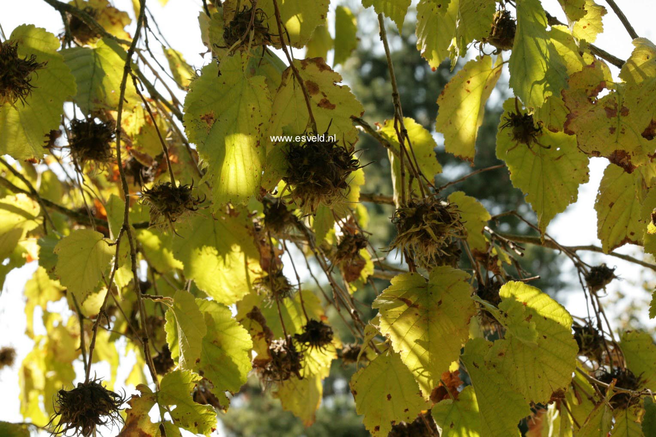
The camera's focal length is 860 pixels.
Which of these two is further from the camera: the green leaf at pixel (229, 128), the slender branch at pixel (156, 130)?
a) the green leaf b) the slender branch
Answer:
b
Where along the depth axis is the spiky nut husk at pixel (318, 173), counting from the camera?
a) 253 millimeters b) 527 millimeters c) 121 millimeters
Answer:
b
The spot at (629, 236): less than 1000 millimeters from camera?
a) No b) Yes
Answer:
b
